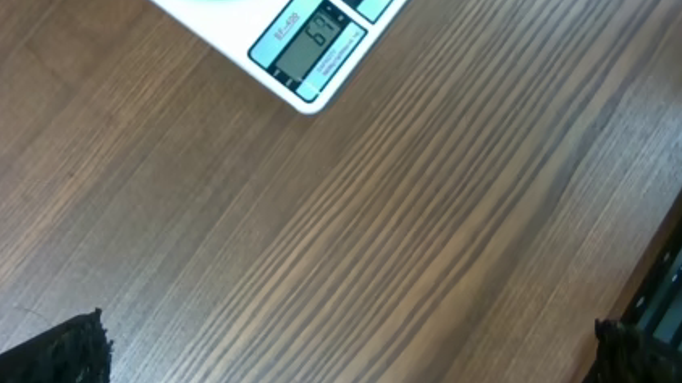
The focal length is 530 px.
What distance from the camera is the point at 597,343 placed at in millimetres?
369

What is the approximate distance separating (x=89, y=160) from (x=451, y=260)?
0.845ft

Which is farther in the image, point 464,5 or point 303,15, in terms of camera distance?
point 464,5

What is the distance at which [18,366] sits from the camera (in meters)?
0.08

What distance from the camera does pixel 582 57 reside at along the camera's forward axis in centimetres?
38.6

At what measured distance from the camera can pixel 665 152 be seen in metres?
0.38

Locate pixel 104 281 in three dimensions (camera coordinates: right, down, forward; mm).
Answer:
(-155, 59, 355)

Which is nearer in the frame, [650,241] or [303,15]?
[303,15]

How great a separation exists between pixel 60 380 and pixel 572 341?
35.9 cm

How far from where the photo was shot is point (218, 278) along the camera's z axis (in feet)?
1.18

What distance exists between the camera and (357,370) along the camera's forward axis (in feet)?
1.18

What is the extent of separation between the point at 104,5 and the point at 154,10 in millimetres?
35

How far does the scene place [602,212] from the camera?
1.237 feet

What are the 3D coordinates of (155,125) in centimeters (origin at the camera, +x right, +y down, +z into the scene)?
(-12.7, -4.6, 36.5)

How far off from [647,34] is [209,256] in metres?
0.37

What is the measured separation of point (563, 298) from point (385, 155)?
0.532 feet

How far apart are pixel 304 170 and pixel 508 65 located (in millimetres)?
170

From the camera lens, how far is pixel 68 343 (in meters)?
0.09

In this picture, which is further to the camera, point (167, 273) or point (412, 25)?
point (412, 25)

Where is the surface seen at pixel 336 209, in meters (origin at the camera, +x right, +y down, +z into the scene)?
(-0.002, 0.012, 0.366)

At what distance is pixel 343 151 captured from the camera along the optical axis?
0.37 m
